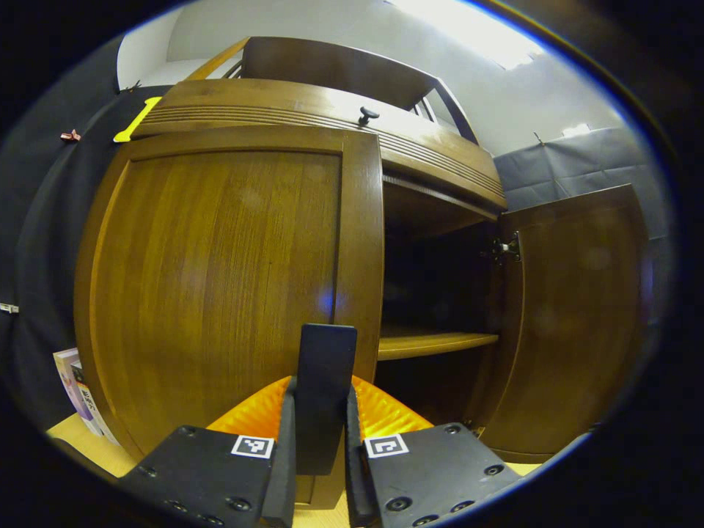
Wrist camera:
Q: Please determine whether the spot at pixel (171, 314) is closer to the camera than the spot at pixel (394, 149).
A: yes
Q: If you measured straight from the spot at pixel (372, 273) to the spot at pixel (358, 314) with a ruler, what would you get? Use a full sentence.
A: In the real scene, the spot at pixel (372, 273) and the spot at pixel (358, 314) are separated by 1.3 inches, point to point.
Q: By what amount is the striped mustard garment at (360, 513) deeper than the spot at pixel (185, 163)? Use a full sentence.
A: This photo doesn't show any striped mustard garment.
